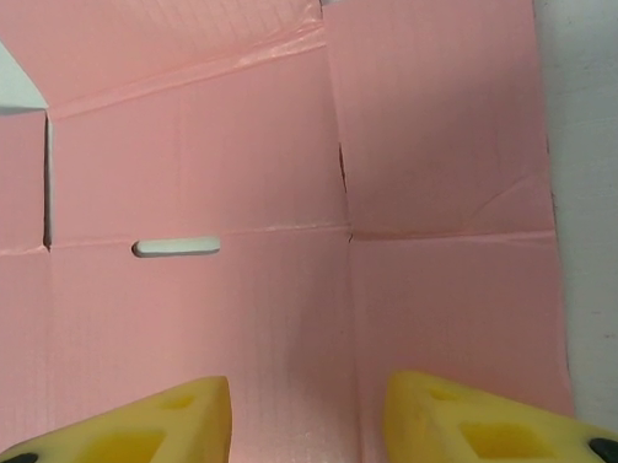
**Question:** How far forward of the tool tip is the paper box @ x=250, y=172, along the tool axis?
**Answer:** Approximately 30 millimetres.

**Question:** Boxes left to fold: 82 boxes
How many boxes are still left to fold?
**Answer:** 82 boxes

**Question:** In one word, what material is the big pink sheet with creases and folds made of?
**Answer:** Cardboard

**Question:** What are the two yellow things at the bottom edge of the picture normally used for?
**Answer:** Gripping objects

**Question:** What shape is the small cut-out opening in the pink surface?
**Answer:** A long slot with rounded ends

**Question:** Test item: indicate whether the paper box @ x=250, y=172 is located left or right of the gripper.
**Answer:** Left.

